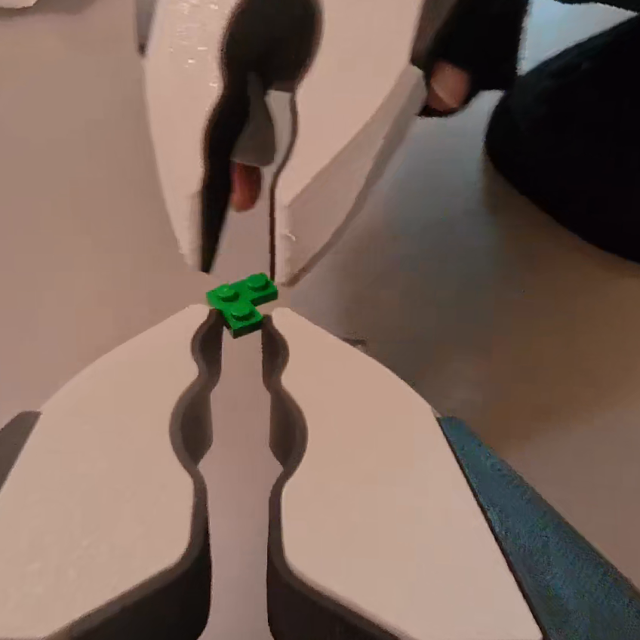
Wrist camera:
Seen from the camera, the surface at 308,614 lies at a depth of 2.7 inches.
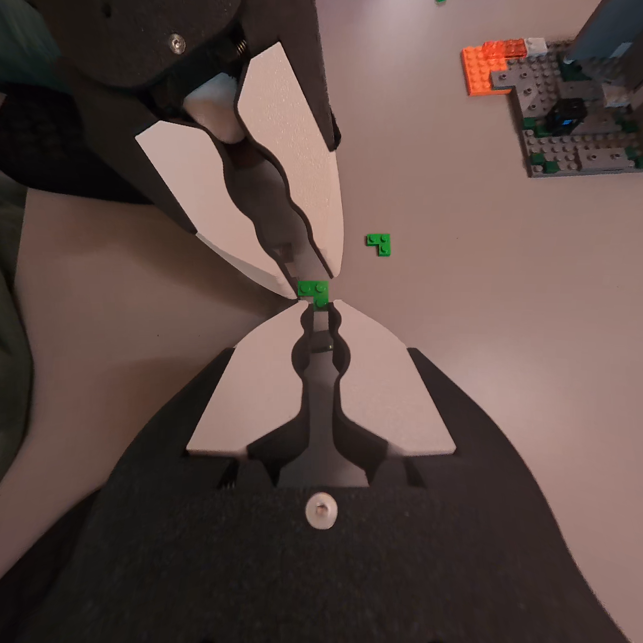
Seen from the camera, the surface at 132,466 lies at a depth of 2.4 inches.
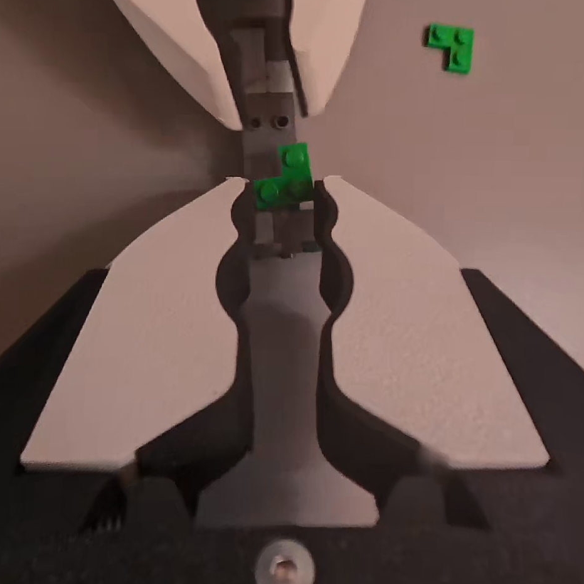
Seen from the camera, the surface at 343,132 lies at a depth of 6.6 inches.
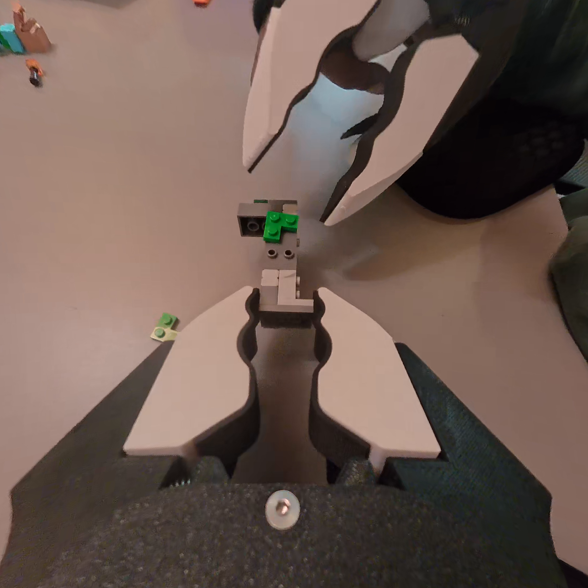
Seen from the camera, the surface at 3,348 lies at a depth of 5.8 inches.
